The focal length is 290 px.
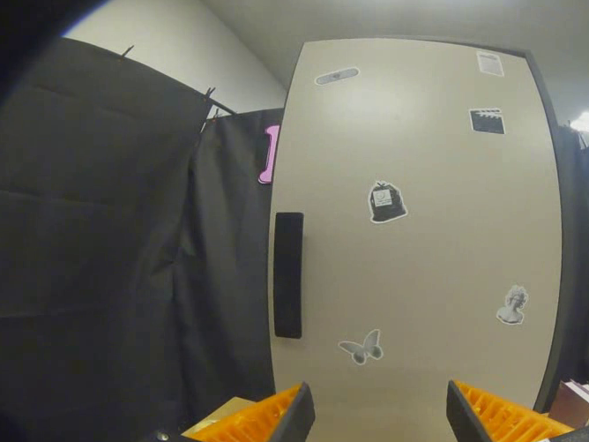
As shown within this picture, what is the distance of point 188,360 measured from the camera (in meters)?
0.93

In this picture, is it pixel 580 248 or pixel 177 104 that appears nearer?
pixel 580 248

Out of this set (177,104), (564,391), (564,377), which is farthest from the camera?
(177,104)

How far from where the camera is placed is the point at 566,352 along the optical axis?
563 mm

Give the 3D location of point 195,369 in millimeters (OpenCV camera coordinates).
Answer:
(-424, 598, 923)

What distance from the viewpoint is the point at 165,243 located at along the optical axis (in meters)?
1.04

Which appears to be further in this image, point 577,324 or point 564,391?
point 577,324

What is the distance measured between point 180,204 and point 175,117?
45.0cm

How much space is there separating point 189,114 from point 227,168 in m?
0.40

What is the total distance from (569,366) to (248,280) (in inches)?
49.08

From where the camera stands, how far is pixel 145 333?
0.84m

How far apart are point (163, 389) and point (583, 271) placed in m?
1.63

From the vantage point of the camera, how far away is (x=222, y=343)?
3.077 feet

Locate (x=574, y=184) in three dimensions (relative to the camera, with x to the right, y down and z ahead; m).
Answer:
(1.074, -0.237, 0.748)

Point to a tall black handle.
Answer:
(287, 275)

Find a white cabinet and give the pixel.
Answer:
(421, 254)

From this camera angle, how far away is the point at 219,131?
4.217ft

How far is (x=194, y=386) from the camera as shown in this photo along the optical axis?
0.90 m

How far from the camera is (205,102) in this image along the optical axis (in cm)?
131.7
